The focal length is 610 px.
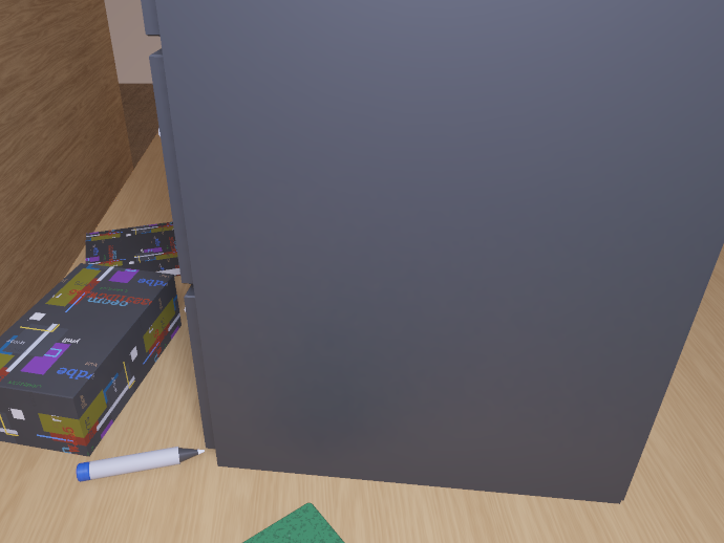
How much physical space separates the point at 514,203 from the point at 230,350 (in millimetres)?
208

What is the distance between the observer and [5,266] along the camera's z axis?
1.119 meters

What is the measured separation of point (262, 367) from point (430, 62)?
8.97 inches

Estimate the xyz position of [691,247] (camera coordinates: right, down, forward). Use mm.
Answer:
(183, -13, 345)

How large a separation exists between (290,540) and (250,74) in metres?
0.286

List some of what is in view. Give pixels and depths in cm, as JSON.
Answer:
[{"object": "marker", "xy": [134, 462], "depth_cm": 45.6}, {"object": "box", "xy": [71, 360], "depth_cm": 47.5}]

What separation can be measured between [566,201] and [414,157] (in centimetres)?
8.6

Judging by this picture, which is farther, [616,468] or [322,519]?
[616,468]

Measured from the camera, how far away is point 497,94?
1.010ft

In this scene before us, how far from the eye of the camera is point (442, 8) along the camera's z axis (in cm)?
28.8

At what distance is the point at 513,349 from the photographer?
1.282 ft

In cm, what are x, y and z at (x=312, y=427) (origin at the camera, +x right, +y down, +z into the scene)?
(-3.6, 11.3, 44.1)

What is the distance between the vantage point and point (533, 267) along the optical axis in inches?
14.11

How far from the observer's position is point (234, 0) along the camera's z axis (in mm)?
292

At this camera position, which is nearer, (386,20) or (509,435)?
(386,20)

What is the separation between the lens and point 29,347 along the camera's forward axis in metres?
0.487

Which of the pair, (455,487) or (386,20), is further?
(455,487)

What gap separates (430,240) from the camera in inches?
13.93
